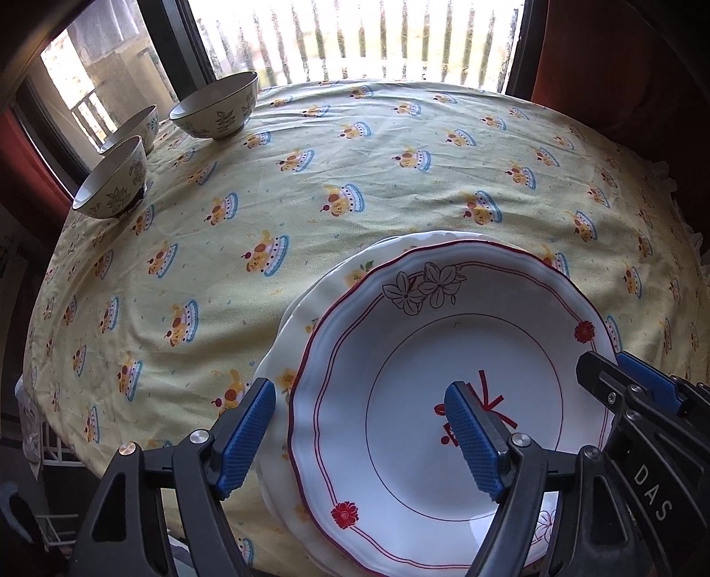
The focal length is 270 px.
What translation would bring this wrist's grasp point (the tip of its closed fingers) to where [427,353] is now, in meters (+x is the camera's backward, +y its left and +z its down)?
(-0.006, -0.037, -0.013)

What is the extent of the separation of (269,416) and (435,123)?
331 mm

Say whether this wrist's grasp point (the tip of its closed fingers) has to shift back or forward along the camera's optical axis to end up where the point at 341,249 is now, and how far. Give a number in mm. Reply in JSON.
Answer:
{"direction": "forward", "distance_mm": 65}

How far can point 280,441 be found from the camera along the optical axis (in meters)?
0.112

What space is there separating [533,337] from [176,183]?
1.237 feet

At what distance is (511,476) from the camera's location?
60mm

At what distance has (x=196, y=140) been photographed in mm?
286

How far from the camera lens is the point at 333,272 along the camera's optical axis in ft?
0.465

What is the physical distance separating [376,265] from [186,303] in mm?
156

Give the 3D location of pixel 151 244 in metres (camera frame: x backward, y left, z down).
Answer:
(-0.216, 0.211, -0.067)

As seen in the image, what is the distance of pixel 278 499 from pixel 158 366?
0.145 meters

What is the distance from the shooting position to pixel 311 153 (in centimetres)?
24.3

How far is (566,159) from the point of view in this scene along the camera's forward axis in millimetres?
233

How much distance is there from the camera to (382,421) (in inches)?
5.01

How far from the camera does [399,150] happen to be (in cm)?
23.6

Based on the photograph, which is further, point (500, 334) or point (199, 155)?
point (199, 155)

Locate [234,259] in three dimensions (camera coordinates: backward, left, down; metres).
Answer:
(-0.200, 0.099, -0.040)

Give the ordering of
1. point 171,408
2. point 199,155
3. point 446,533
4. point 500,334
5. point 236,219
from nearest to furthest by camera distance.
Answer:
point 446,533
point 500,334
point 171,408
point 236,219
point 199,155

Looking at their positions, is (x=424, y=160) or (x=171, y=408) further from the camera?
(x=424, y=160)

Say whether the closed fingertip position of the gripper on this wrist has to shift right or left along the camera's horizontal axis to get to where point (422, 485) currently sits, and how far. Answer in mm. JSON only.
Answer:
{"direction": "right", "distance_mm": 33}

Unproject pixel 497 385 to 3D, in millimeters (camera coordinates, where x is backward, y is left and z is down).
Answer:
(-128, -74, 40)

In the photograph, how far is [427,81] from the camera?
0.985 feet

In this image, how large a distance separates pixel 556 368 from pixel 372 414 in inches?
4.23

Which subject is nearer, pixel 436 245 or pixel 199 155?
pixel 436 245

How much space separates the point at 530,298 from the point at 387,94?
338 mm

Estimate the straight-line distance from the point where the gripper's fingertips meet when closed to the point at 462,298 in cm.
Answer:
6.9

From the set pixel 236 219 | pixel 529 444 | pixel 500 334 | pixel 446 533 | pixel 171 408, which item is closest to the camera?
pixel 529 444
